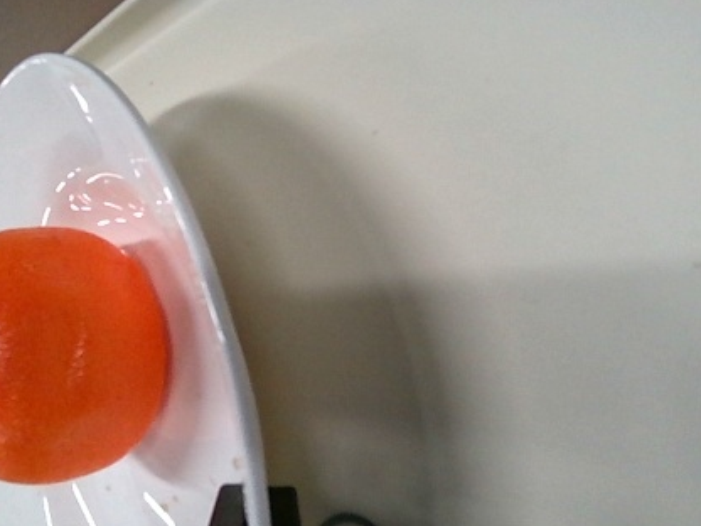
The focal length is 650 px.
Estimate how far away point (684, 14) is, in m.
0.097
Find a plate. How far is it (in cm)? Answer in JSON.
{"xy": [64, 155], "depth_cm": 21.3}
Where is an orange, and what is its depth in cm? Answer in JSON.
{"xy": [46, 363], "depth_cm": 16.2}
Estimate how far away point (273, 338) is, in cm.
17.7
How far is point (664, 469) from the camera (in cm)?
9.9
